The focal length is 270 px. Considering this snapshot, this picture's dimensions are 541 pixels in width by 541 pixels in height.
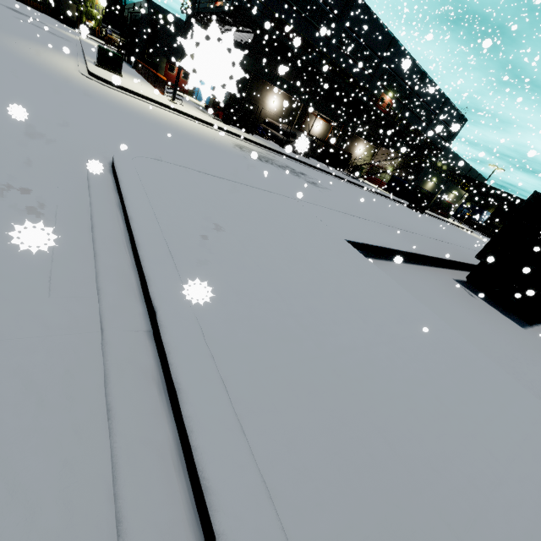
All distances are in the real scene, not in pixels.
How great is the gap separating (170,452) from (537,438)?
438 cm

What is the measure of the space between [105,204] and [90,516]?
3752 mm

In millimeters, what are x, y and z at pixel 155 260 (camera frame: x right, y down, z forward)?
(-1300, -109, 3047)

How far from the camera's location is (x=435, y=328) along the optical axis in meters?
4.91

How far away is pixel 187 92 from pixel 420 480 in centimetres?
3917

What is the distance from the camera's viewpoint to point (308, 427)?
216 centimetres

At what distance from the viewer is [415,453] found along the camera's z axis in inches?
94.4

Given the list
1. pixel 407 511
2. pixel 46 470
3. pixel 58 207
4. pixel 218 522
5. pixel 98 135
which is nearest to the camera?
pixel 218 522

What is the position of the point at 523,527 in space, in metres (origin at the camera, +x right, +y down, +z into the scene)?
(2.09, 2.12, 2.23)

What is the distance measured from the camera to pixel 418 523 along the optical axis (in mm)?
1900

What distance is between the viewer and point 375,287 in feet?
17.5

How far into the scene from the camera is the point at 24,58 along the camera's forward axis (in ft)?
35.4

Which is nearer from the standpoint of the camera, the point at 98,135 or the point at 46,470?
the point at 46,470

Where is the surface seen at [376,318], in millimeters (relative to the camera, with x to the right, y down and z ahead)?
(1664, 749, 4242)

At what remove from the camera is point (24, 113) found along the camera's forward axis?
229 centimetres

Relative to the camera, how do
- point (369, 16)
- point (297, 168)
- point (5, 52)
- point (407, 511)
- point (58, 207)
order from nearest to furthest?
point (407, 511), point (58, 207), point (5, 52), point (297, 168), point (369, 16)

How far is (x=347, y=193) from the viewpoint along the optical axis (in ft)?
61.6

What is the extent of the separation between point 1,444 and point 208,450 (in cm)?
118

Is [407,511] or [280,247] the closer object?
[407,511]

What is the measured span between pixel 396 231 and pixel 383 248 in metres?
4.32

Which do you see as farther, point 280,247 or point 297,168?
point 297,168

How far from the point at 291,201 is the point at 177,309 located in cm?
658

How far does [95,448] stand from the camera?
5.64 ft
